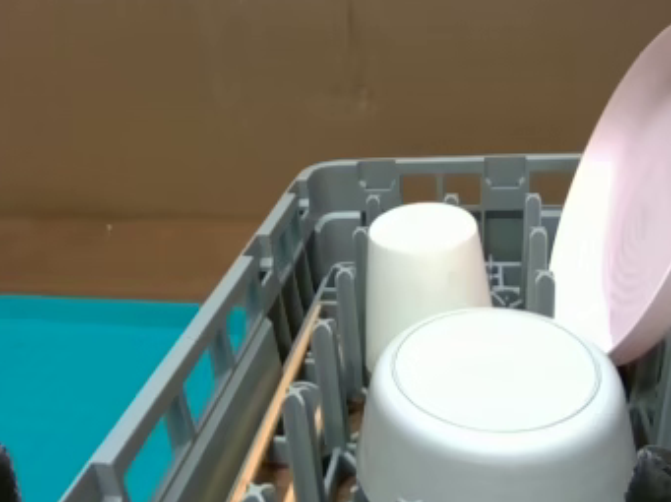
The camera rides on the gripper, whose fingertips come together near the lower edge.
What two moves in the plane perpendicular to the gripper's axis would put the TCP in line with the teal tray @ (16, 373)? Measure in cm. Left: 22.2 cm and down: 20.5 cm.
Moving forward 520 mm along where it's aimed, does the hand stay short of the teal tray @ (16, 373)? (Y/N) N.
